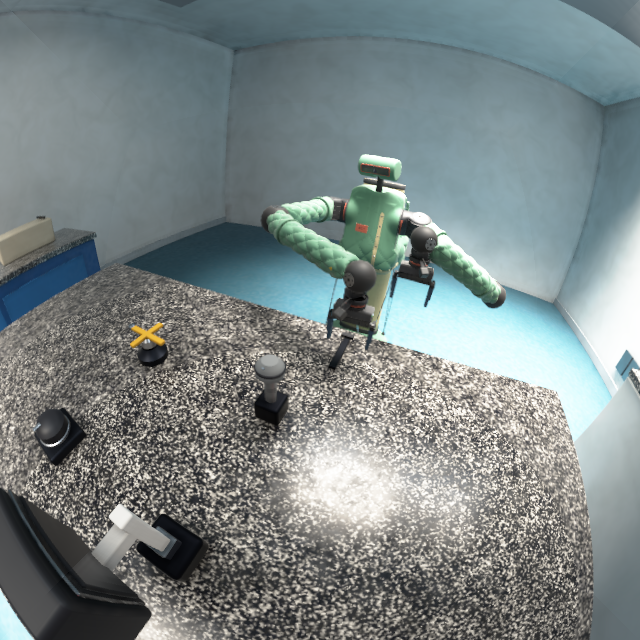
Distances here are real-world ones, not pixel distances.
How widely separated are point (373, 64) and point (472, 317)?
391.6cm

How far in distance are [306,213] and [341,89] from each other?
3.761 metres

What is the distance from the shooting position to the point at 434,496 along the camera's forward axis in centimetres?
48.5

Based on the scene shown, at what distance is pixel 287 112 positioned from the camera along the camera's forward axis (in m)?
3.682

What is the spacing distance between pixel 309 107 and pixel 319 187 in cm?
141.1

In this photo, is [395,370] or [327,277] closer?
[395,370]

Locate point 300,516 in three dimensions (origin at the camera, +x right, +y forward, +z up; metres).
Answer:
(-0.038, 0.444, -0.382)

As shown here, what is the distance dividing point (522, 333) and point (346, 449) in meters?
3.066

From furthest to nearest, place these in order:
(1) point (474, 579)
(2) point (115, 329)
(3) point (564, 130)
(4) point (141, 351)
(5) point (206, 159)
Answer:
(5) point (206, 159) > (3) point (564, 130) > (2) point (115, 329) > (4) point (141, 351) > (1) point (474, 579)

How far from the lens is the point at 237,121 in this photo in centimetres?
400.4

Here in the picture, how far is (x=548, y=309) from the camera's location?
130.79 inches

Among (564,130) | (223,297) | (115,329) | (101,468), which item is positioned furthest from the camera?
(564,130)

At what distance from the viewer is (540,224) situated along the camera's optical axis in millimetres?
3128

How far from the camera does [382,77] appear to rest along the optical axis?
115.32 inches

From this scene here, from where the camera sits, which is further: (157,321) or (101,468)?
(157,321)

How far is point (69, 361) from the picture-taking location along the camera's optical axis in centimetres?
66.8

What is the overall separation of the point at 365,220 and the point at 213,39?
15.563 feet

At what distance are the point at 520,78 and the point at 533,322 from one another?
3.606m

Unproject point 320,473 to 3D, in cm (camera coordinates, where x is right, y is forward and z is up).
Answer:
(0.1, 53.1, -32.9)

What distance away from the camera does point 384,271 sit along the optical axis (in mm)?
1451

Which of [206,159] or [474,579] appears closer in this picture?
[474,579]

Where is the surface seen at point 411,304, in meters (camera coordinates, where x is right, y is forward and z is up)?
(0.990, 2.883, 0.168)

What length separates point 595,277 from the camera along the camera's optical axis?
2437 mm
